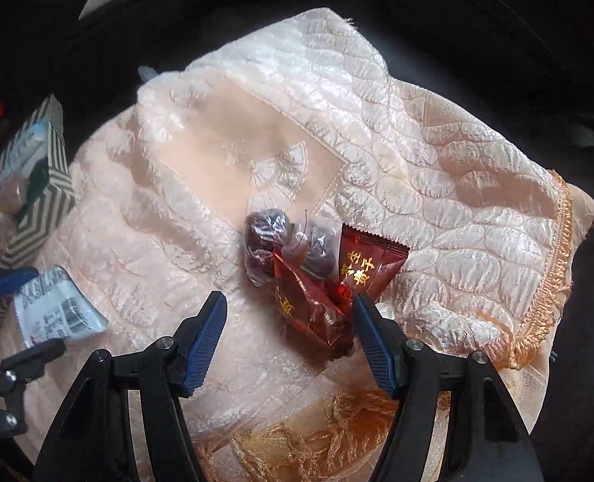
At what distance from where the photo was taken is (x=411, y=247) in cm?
16.9

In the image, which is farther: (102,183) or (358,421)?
(102,183)

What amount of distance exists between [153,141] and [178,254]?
0.302 feet

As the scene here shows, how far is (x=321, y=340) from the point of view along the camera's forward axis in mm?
122

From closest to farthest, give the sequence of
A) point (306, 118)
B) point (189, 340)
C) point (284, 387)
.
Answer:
point (189, 340), point (284, 387), point (306, 118)

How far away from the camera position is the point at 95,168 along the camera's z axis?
14.3 centimetres

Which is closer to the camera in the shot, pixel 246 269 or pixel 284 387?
pixel 284 387

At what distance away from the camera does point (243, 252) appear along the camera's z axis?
16.9cm

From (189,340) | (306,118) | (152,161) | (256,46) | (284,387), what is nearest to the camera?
(189,340)

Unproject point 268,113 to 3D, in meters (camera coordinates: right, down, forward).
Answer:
(-0.022, -0.102, 0.172)

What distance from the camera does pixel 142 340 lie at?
121mm

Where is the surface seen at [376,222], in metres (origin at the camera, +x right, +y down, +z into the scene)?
(0.065, -0.015, 0.187)

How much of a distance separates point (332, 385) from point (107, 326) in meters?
0.145

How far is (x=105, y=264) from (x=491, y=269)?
23.9 centimetres

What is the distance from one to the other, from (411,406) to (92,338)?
184 mm

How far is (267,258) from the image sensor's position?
0.499ft

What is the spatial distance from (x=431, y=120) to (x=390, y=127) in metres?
0.047

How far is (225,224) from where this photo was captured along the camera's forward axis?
0.169 metres

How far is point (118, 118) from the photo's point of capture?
160 millimetres

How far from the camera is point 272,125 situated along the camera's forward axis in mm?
174

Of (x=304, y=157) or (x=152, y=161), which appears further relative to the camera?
(x=304, y=157)

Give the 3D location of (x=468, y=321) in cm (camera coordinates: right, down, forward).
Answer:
(7.6, 3.5, 8.2)

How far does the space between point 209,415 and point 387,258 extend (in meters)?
0.148
